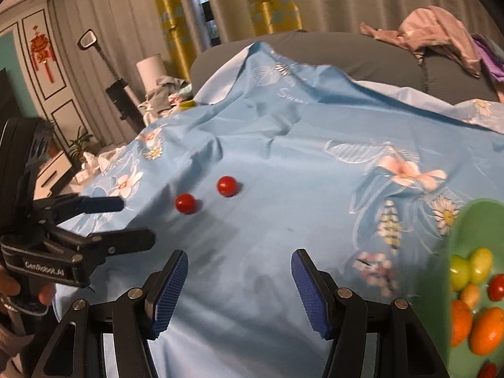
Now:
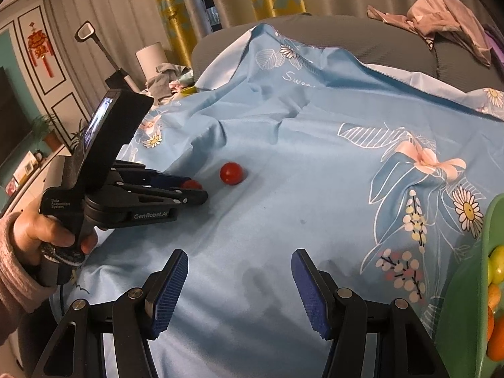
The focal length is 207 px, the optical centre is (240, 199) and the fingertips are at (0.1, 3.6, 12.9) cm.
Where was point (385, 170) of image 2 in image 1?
[366, 183]
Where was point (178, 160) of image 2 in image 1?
[177, 172]
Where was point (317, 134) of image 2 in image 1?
[306, 150]
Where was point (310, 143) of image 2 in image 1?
[299, 158]
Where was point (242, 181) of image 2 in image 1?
[237, 193]
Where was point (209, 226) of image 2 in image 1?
[207, 233]
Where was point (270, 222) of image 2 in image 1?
[262, 230]
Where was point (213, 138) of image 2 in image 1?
[211, 153]
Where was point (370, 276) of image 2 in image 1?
[348, 275]
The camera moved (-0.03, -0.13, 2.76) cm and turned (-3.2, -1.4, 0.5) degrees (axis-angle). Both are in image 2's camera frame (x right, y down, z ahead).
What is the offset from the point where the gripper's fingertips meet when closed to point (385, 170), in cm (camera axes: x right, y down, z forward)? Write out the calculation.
In image 1: (366, 183)
Lens distortion: too large to triangulate
Depth by eye ≈ 18.2 cm
Right of the camera ≈ 15.6 cm
Down from the camera ≈ -3.1 cm
Offset = (right, down, depth) - fingertips = (15.6, -3.1, 18.2) - (0.1, 3.6, 12.9) = (15.5, -6.7, 5.3) cm
Between the fingers? no
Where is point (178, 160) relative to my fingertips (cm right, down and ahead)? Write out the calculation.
In image 1: (177, 172)
Lens distortion: small
Without the rotation = (177, 172) rotated by (3.2, 1.4, -0.5) degrees = (182, 161)
Parallax in x = 182 - 178 = 4 px, too small to triangulate
Depth by eye ≈ 26.9 cm
Right of the camera ≈ -8.5 cm
Down from the camera ≈ -5.4 cm
Offset = (right, down, depth) - fingertips = (-8.5, -5.4, 26.9) - (0.1, 3.6, 12.9) = (-8.6, -9.0, 14.0) cm
Between the fingers? no
